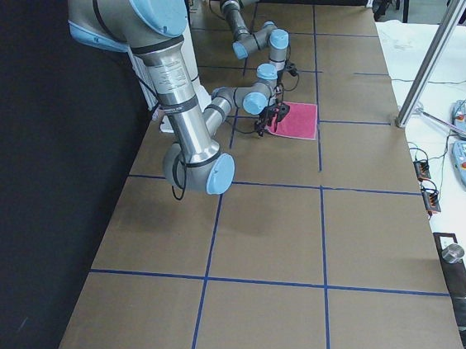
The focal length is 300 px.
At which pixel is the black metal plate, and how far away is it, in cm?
(456, 275), 106.3 cm
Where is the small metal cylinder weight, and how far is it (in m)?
(454, 252), 1.087 m
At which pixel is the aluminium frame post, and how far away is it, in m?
(454, 12), 1.018 m
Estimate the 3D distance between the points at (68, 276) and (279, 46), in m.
1.203
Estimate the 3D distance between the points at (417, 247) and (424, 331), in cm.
28.5
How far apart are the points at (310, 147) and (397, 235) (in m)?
0.522
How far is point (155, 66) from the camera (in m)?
0.661
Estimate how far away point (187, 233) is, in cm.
111.8
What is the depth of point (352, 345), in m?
0.907
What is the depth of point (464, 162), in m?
1.394
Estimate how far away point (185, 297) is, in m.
0.985
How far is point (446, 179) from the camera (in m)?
1.387
